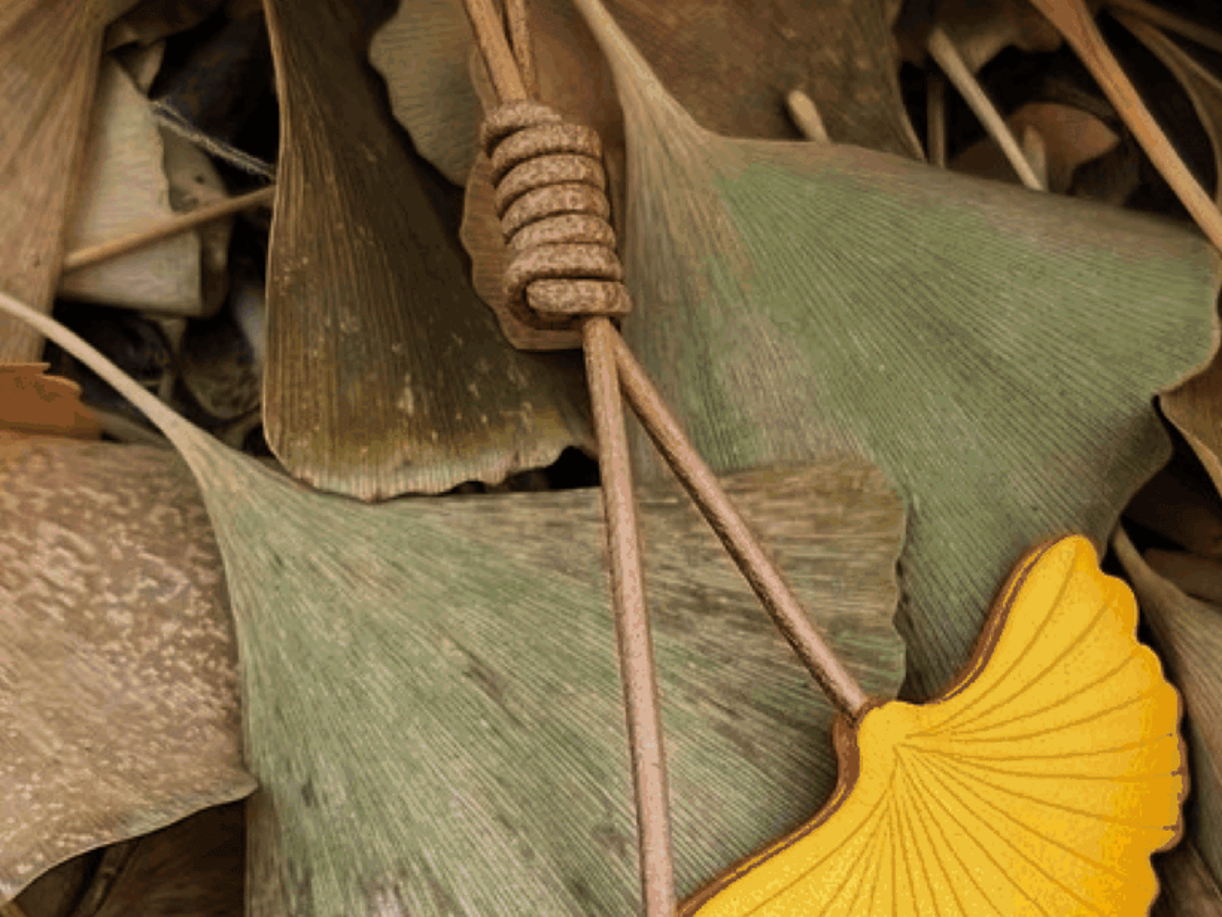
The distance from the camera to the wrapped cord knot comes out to 241 millimeters.
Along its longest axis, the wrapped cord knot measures 17 millimeters.
